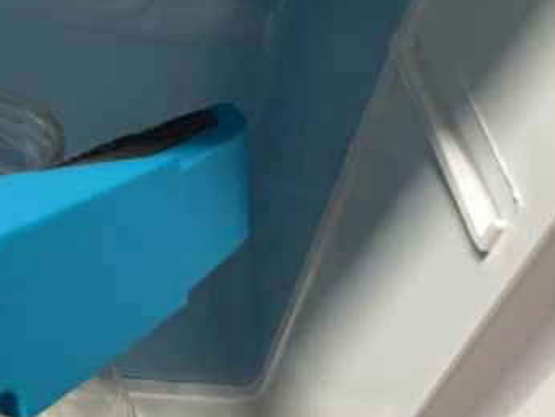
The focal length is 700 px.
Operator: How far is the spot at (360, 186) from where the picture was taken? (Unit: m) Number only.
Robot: 0.195
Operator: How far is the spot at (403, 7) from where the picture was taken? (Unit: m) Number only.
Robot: 0.182
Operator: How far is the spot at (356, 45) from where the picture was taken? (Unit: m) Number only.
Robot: 0.214
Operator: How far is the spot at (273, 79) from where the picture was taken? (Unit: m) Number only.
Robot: 0.320
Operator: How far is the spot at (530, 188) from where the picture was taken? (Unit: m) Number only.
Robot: 0.117
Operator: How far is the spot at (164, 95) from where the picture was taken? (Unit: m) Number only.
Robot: 0.344
